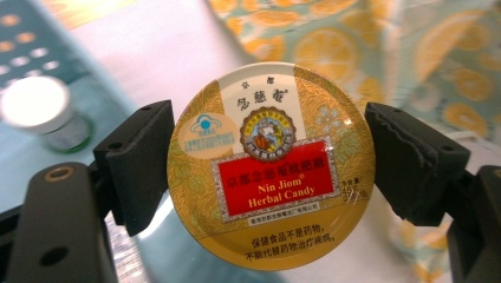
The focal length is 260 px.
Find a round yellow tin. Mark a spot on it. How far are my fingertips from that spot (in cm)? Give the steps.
Where the fingertips would meet: at (261, 130), depth ~ 10.8 cm
Round yellow tin: at (269, 158), depth ~ 7.8 cm
Forward = object depth - fingertip depth = 7.8 - 10.8 = -3.0 cm
Right of the fingertips ~ 0.1 cm
Down from the fingertips ~ 1.0 cm
Distance = sqrt(forward**2 + right**2 + down**2) = sqrt((-3.0)**2 + 0.1**2 + 1.0**2) = 3.2 cm
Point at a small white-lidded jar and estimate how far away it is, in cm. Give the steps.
Pixel: (37, 110)
Edges: (37, 133), (64, 83)
Span in the image = sqrt((64 - 37)**2 + (133 - 83)**2) = 57 px
True span ~ 3.8 cm
Distance from the camera = focal length * true span / span in the image = 260 * 3.8 / 57 = 17.3 cm
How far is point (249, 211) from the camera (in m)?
0.08
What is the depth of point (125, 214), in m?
0.07
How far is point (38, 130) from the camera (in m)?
0.17
